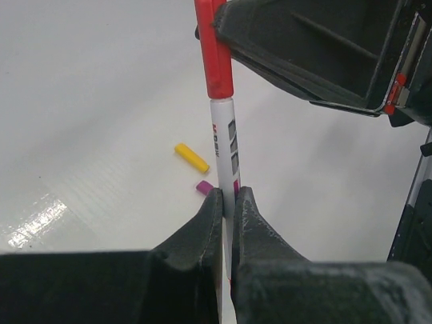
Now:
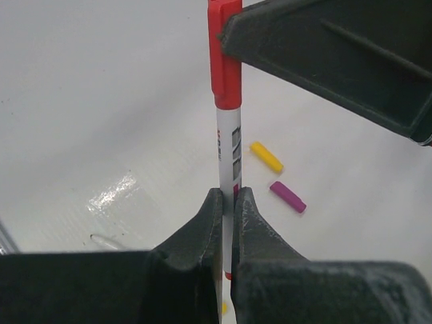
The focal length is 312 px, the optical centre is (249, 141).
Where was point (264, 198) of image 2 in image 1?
[191, 198]
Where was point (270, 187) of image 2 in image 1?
[197, 187]
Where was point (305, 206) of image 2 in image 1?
hidden
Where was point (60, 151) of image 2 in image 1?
out of view
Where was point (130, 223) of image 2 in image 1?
[40, 233]
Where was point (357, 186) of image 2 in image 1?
[281, 182]
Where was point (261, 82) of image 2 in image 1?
[185, 87]
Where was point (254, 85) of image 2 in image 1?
[178, 89]
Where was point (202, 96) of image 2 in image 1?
[123, 99]
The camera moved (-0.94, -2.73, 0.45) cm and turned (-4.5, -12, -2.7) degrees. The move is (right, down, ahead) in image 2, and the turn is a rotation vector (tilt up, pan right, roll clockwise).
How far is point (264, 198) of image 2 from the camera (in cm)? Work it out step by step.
In image 1: (191, 198)
Lens distortion: small
With the camera's turn undone = (191, 198) rotated by (4.5, 12, 2.7) degrees = (255, 171)
Parallax in y = 171 − 198 = -27 px
Pixels from centre = 171 − 141 = 30 px
Depth = (focal length × move down − pixels from centre × move ahead) ÷ parallax = (312 × (-2.73) − 30 × 0.45) ÷ (-27) = (-851.76 − 13.5) ÷ (-27) = -865.26 ÷ (-27) = 32.0 cm
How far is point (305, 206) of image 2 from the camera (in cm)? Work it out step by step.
In image 1: hidden, so can't triangulate
Depth by eye ≈ 31.8 cm
